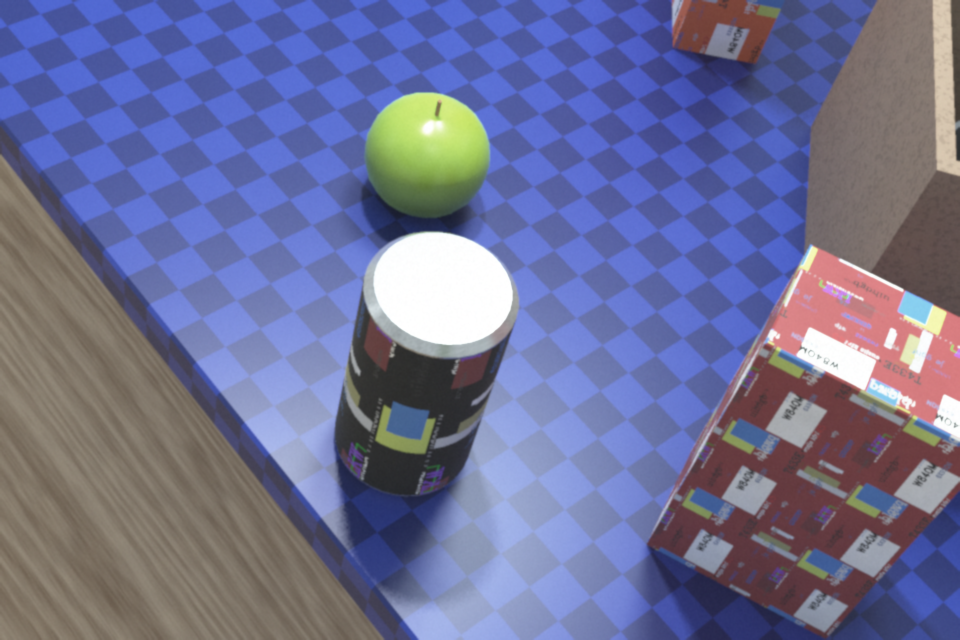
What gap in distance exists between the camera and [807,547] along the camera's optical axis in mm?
633

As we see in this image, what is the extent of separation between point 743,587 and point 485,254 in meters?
0.20

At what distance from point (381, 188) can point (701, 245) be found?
0.19 metres

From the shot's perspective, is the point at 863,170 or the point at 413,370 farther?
the point at 863,170

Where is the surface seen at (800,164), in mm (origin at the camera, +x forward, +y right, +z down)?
(864, 192, -93)

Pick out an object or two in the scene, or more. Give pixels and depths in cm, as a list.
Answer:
- box (823, 447): 58.3 cm

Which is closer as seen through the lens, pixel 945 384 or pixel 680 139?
pixel 945 384

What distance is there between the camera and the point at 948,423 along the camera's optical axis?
21.63 inches

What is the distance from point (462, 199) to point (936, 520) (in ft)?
0.96

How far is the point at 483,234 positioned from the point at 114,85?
22.1cm

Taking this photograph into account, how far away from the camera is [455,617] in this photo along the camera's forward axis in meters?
0.65

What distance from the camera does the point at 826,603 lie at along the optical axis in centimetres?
65.5

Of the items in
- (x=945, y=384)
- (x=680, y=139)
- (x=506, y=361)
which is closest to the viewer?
(x=945, y=384)

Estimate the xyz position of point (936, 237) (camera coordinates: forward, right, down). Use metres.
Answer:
(0.661, 0.209, -0.038)

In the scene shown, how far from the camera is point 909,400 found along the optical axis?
1.813ft

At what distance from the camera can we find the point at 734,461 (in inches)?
24.20

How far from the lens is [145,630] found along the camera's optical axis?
1316mm

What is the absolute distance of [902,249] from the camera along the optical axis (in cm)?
67.1
